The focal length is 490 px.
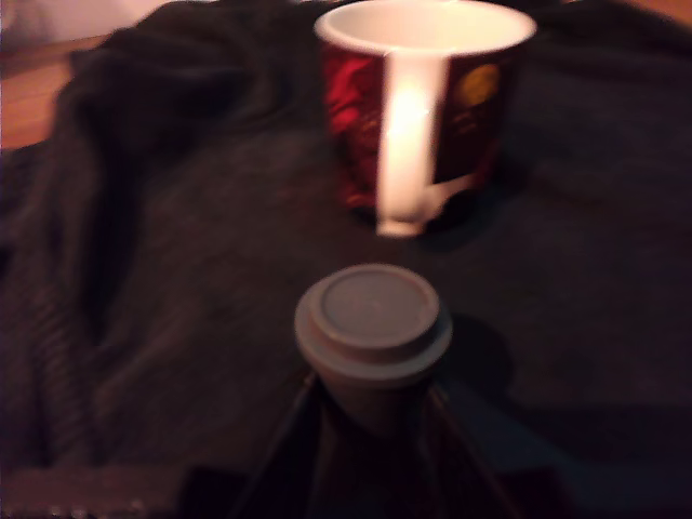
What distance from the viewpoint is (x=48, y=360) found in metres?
0.17

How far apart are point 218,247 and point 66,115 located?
11.0 cm

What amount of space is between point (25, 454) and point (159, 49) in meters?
0.28

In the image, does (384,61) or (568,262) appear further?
(568,262)

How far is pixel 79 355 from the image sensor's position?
6.68 inches

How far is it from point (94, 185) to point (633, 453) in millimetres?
231

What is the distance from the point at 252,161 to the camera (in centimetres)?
27.8

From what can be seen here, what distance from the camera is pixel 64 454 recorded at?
0.464 ft

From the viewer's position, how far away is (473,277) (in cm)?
20.0

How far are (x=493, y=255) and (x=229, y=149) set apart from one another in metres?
0.16

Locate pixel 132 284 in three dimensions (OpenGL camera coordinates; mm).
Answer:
(-86, -10, -200)

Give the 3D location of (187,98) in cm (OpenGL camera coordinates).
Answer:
(-9.5, 9.7, -29.8)

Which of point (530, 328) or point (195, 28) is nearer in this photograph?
point (530, 328)

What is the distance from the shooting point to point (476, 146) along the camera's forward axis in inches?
7.51

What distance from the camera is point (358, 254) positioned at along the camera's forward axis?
8.33 inches

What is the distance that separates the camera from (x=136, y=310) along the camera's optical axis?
189 millimetres

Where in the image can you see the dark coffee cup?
(425, 104)

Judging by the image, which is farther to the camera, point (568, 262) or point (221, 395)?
point (568, 262)
